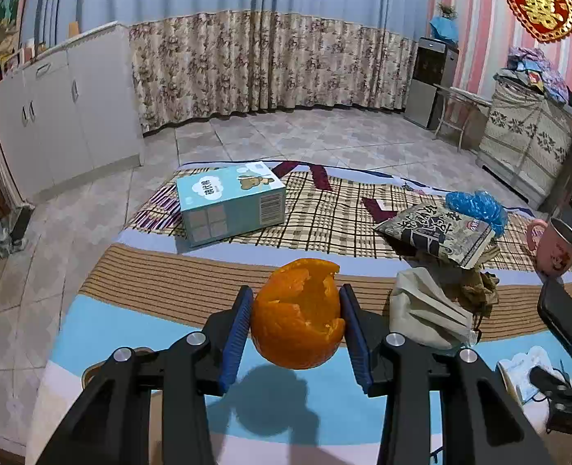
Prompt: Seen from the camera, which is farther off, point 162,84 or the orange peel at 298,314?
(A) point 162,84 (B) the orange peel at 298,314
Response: (A) point 162,84

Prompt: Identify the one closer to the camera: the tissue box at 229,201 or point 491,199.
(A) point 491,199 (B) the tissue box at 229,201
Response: (B) the tissue box at 229,201

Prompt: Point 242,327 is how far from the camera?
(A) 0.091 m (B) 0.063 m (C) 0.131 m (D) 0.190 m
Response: (A) 0.091 m

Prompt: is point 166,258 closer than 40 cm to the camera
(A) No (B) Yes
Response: (B) Yes

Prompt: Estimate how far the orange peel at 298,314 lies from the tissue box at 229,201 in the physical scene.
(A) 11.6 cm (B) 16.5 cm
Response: (B) 16.5 cm

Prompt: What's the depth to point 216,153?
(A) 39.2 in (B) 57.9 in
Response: (B) 57.9 in

